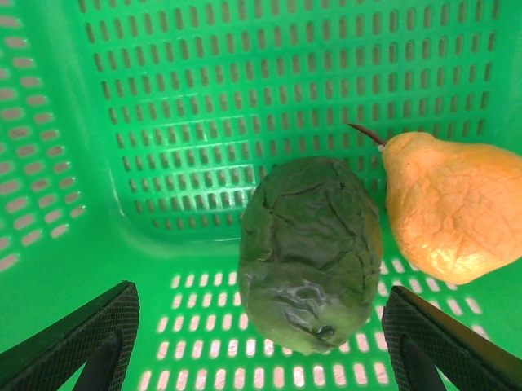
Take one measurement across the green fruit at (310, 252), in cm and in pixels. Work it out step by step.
True size: about 6.8 cm
Opposite edges: (304, 353), (317, 158)
Size in pixels = sqrt((317 - 304)^2 + (353 - 158)^2) = 195 px
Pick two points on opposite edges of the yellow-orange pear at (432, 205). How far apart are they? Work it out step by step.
True size: about 5.0 cm
Opposite edges: (424, 271), (440, 140)
Size in pixels = sqrt((440 - 424)^2 + (271 - 140)^2) = 132 px
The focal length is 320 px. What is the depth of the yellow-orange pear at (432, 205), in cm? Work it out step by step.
Depth = focal length * true size / size in pixels = 320 * 5.0 / 132 = 12.1 cm
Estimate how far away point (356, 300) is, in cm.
9.5
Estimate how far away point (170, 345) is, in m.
0.130
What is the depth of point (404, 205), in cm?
12.1
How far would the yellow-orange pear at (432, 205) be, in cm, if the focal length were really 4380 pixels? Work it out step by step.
Depth = focal length * true size / size in pixels = 4380 * 5.0 / 132 = 165.9 cm
